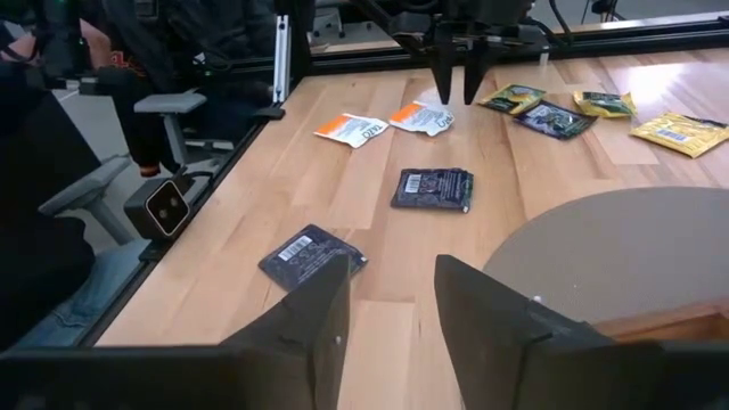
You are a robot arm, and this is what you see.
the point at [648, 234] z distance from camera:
29.5 cm.
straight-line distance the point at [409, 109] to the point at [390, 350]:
35.5 cm.
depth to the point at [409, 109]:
51.4 cm.
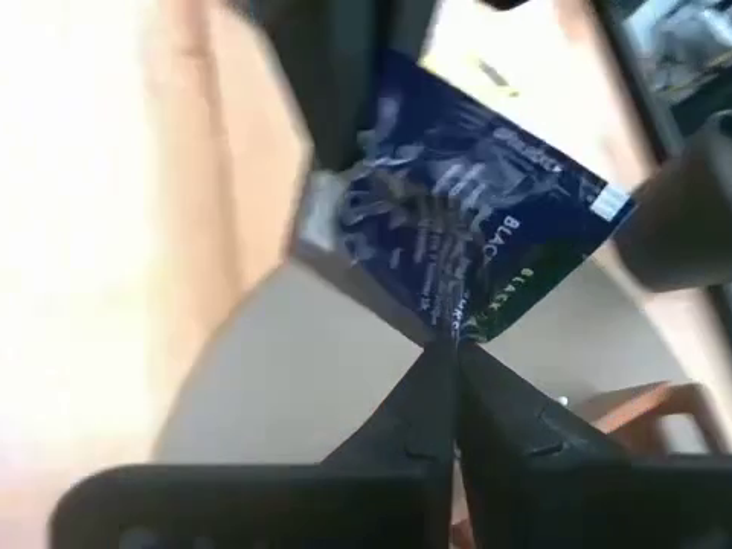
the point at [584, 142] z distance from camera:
40.5 cm.
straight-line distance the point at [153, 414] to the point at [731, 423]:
40.7 cm.
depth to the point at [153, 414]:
20.6 cm.
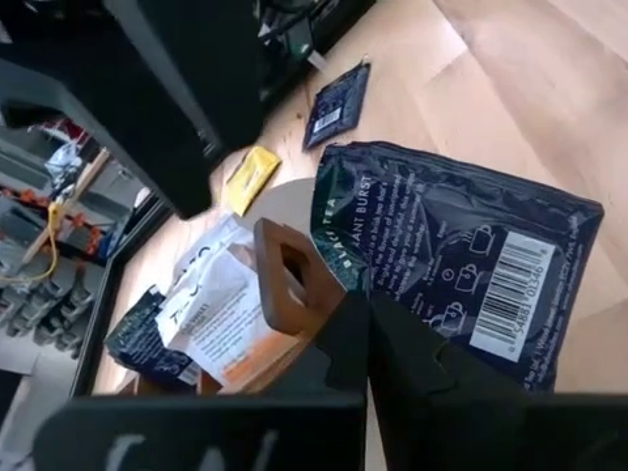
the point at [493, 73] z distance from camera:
24.0 cm.
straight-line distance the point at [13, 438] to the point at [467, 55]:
463.0 cm.
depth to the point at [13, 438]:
361.2 cm.
